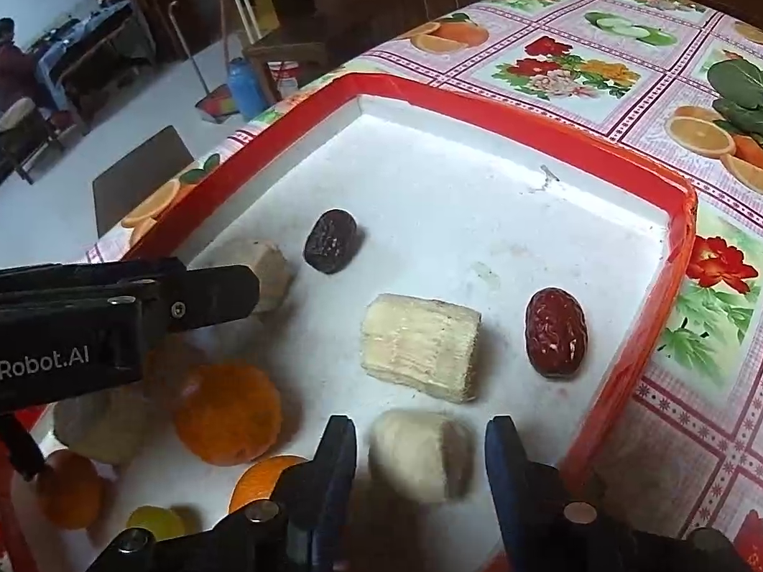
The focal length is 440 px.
Prompt: Before I do anything, I need to know how wide the red date is. In millimetres, please.
Response: 21

Prompt: Tell me the actual length of the red date. In millimetres, please.
Response: 32

Prompt: Say the depth of the oranges. In millimetres, please.
Response: 126

